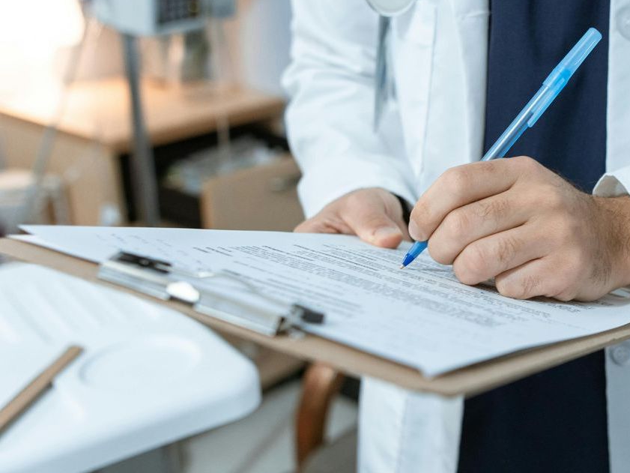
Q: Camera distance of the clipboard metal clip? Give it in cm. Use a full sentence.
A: The distance from the camera to the clipboard metal clip comes out to 65.5 cm.
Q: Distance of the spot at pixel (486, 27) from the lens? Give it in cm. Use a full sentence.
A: In this image, the depth of the spot at pixel (486, 27) is roughly 89.2 cm.
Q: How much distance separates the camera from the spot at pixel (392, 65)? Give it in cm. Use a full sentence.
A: From the look of it, the spot at pixel (392, 65) is 96.0 cm from the camera.
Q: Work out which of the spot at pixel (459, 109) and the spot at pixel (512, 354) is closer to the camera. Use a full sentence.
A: For the spot at pixel (459, 109) versus the spot at pixel (512, 354), closer to the camera is the spot at pixel (512, 354).
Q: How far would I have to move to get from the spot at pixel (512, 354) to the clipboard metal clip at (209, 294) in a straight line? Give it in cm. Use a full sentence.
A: The estimated distance from the clipboard metal clip at (209, 294) to the spot at pixel (512, 354) is 14.0 cm.
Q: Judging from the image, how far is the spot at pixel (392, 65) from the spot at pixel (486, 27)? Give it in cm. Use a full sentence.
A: Measured point to point, the spot at pixel (392, 65) and the spot at pixel (486, 27) are 9.3 cm apart.
